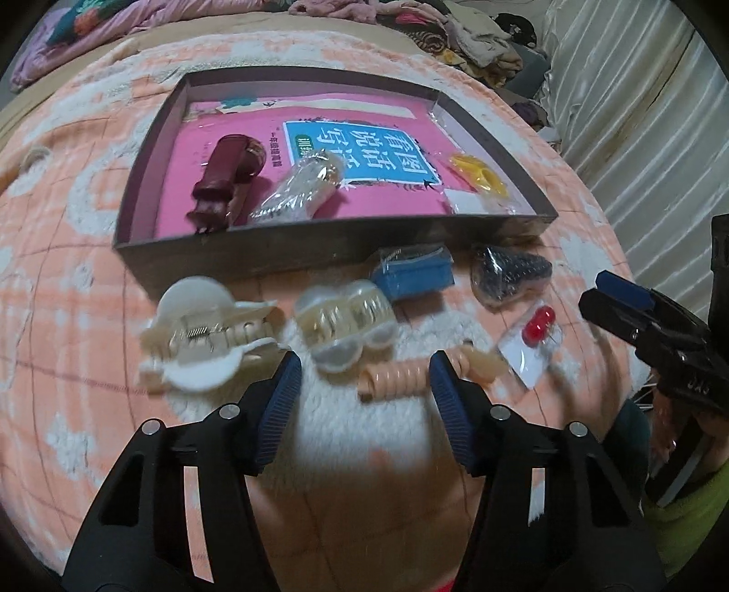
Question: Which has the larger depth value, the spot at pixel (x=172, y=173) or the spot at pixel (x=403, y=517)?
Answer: the spot at pixel (x=172, y=173)

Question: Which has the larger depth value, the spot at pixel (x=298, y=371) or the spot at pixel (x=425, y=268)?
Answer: the spot at pixel (x=425, y=268)

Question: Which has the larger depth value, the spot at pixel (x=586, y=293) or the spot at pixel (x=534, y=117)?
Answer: the spot at pixel (x=534, y=117)

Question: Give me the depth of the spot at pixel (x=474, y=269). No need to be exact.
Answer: ~18 cm

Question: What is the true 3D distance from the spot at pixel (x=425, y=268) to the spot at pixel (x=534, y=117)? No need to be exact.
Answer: ~159 cm

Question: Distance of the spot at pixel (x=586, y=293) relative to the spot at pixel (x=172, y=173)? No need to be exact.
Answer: ~27 cm

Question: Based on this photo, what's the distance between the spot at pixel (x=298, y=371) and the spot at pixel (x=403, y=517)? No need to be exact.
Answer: ~9 cm

